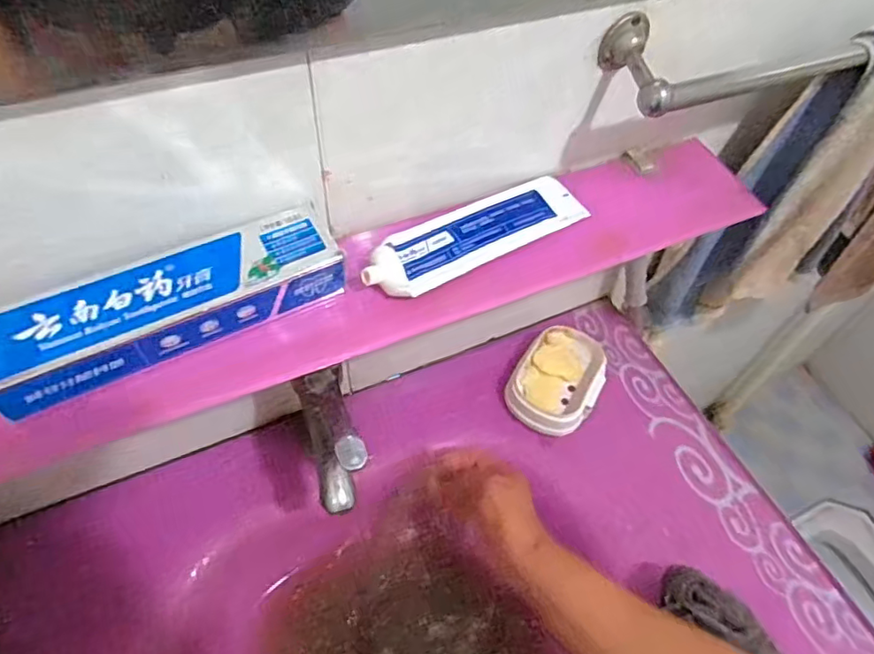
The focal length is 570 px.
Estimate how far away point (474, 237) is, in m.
0.430
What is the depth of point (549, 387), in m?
0.634
